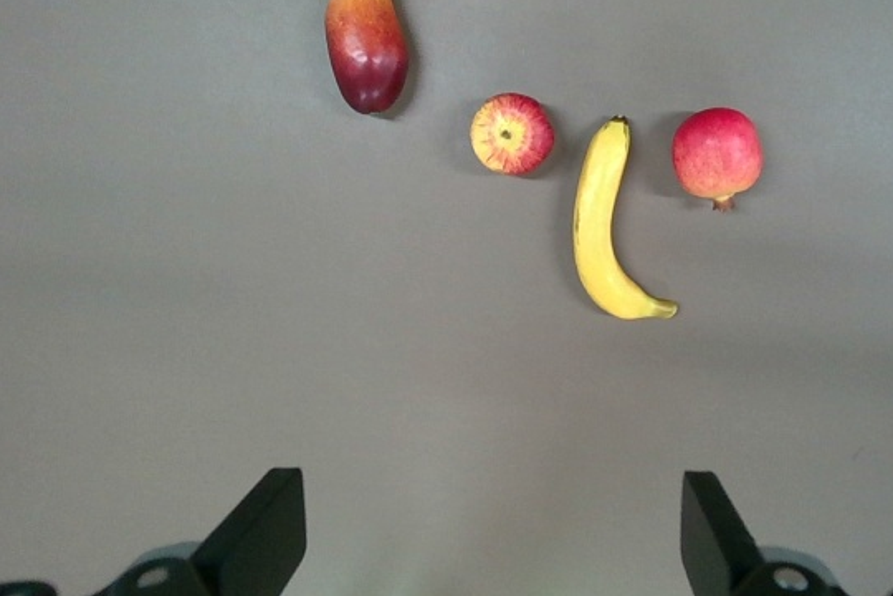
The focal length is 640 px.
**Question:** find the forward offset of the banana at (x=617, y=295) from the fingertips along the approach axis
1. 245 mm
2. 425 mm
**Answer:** 2. 425 mm

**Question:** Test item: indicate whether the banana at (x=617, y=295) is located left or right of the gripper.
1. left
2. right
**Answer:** 2. right

